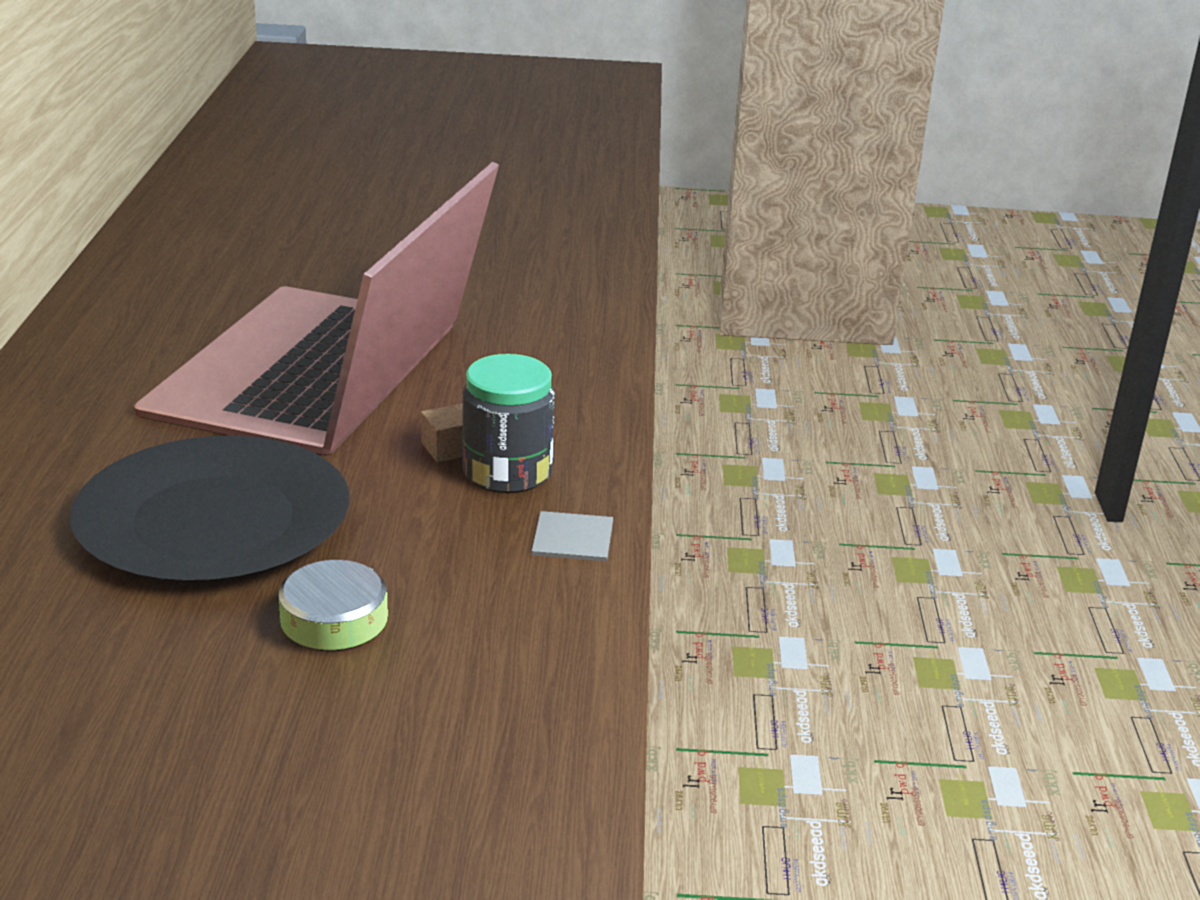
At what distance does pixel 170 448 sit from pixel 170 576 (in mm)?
215

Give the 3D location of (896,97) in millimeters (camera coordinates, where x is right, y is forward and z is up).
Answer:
(636, 3433, 756)

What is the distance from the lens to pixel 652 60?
4.396 m

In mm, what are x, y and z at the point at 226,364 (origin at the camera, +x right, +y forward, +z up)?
(-385, 1652, 88)

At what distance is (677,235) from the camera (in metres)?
4.255

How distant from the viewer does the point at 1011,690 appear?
2619 mm

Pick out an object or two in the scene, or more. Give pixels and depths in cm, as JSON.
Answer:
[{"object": "laptop", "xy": [308, 336], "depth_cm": 171.4}, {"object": "plate", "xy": [209, 507], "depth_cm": 142.8}]

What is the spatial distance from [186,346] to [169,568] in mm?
444

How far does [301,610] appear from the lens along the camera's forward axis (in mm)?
1248

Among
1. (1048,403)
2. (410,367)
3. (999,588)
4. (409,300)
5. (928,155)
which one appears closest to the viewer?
(409,300)

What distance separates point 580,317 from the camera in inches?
71.46

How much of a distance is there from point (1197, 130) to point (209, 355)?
1.811 metres

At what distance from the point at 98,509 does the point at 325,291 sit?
0.519 m

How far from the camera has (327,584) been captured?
127.9cm

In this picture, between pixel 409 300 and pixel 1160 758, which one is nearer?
pixel 409 300

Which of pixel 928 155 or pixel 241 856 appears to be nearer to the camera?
pixel 241 856

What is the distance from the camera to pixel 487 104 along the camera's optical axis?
2467 millimetres

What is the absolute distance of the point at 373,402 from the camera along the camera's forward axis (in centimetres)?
159.1
